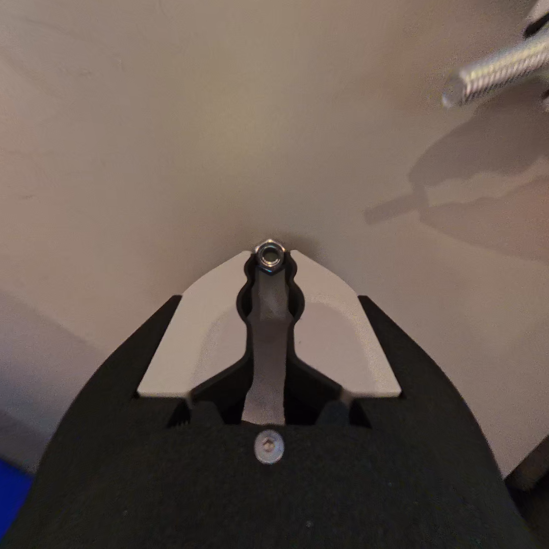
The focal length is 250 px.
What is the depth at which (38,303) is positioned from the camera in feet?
0.469

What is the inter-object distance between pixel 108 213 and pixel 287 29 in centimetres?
13.7

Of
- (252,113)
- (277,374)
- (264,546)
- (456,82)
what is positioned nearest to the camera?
(264,546)

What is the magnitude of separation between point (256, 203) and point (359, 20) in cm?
10.9

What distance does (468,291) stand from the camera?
6.26 inches

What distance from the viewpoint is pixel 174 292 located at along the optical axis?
14.7 centimetres

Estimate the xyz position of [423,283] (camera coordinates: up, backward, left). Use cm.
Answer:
(-0.5, -15.6, -9.3)

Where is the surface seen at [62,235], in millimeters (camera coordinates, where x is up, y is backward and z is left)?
(22, -139, 118)

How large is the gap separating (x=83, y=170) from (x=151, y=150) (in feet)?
0.125

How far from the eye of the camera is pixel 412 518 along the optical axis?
0.041 m

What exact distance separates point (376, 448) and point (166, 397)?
48 mm

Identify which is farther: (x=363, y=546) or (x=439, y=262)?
(x=439, y=262)

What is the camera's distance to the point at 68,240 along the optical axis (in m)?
0.139

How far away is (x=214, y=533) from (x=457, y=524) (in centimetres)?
3.8

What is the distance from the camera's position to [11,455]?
0.504 ft

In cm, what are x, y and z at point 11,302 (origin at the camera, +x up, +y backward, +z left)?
(-1.6, -14.2, 14.9)

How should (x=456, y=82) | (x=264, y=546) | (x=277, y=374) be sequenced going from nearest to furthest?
(x=264, y=546), (x=456, y=82), (x=277, y=374)

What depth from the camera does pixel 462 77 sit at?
0.220ft

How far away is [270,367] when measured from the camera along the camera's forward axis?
0.158m

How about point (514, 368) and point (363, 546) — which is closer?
point (363, 546)

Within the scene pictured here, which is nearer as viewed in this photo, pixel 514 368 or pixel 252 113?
pixel 252 113

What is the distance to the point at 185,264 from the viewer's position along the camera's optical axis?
145 millimetres

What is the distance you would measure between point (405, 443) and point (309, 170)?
0.427 ft
